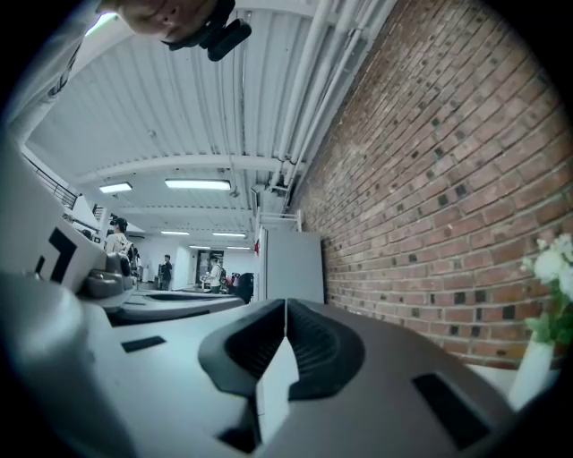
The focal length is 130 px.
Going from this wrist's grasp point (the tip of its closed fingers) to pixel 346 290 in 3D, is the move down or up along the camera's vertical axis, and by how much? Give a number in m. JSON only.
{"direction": "down", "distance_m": 0.390}

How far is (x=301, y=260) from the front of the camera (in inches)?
44.24

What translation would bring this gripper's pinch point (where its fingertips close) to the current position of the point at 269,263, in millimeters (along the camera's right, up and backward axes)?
(-140, -222, -953)

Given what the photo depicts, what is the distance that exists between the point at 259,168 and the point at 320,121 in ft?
3.931

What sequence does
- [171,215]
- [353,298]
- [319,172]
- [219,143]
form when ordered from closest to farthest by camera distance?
[353,298], [319,172], [219,143], [171,215]

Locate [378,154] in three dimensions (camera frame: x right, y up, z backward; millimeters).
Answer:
(529, 437, -641)

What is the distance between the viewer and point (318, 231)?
1447mm

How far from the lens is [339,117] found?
3.322 feet

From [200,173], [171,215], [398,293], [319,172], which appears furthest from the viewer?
[171,215]

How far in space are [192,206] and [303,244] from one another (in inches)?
143.88

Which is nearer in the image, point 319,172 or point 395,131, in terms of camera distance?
point 395,131

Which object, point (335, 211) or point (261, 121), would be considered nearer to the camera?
point (335, 211)

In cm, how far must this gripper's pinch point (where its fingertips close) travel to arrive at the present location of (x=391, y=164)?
80.8

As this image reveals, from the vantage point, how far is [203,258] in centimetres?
388.3

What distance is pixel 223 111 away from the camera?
50.33 inches

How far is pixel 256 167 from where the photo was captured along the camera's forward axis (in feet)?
6.691

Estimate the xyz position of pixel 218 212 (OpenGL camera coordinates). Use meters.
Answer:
(-1.893, 0.466, -3.491)

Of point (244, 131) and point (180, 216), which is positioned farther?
point (180, 216)

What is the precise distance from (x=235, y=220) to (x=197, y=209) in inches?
44.92

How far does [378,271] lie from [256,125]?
2.094 metres

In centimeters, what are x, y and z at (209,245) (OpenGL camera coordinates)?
(-248.0, -52.3, -397.4)

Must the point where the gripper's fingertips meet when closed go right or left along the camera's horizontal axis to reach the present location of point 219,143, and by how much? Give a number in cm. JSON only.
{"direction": "left", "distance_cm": 102.3}

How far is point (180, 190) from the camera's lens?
2.686 metres

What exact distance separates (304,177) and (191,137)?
1.876m

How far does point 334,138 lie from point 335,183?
0.487 m

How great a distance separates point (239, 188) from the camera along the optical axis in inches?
110.51

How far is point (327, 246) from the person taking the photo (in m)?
1.226
